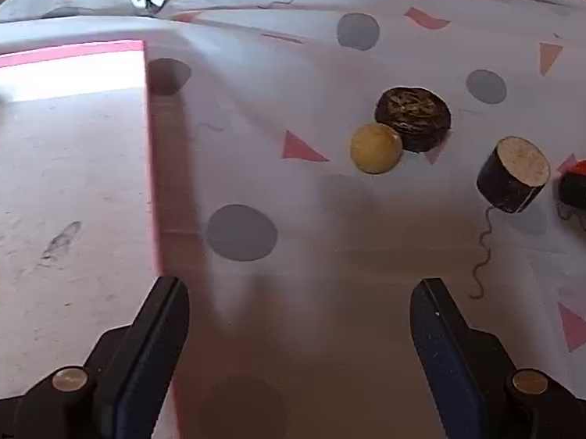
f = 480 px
farther object (the pink-rimmed tray | the small tan round fruit at (373, 144)):
small tan round fruit
the small tan round fruit at (373, 144) est. width (mm):
27
